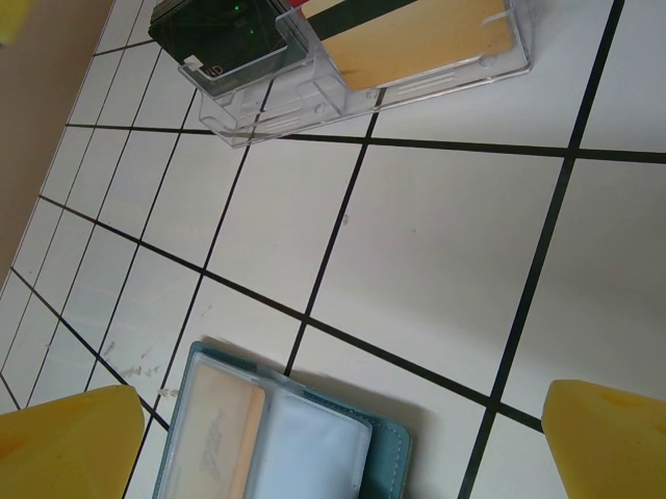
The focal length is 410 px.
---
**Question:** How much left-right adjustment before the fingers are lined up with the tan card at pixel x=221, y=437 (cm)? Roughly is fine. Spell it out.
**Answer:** Six centimetres to the left

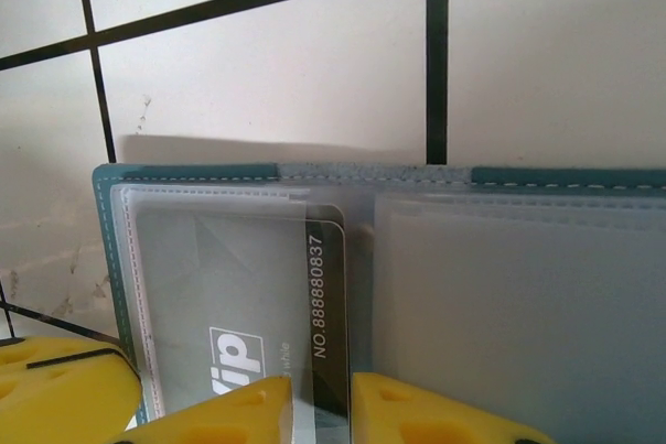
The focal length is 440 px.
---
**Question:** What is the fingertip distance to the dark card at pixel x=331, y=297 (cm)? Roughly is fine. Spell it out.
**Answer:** Two centimetres

